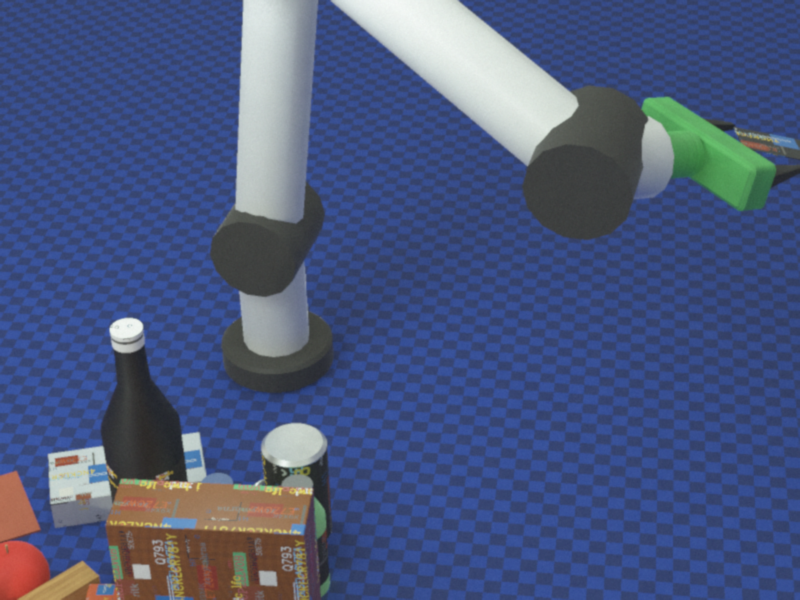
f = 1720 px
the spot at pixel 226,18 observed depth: 275 cm.
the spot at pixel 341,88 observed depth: 256 cm.
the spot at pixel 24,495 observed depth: 184 cm.
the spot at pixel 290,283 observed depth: 192 cm.
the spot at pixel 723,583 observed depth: 172 cm.
